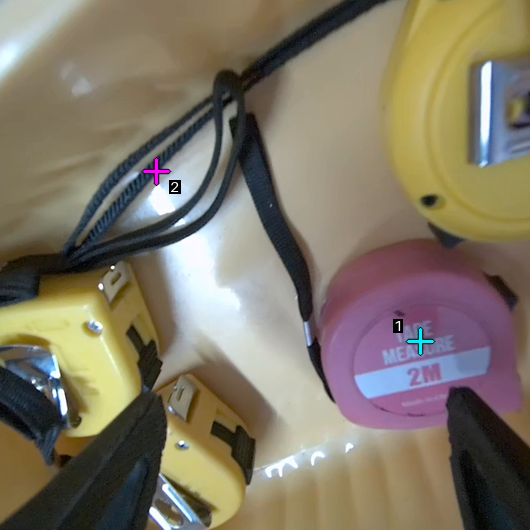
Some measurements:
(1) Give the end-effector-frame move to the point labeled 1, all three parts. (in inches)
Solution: Right by 1.3 in / up by 0.5 in / forward by 0.6 in
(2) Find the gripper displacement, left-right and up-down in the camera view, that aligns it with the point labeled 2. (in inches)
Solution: Left by 1.7 in / up by 2.1 in
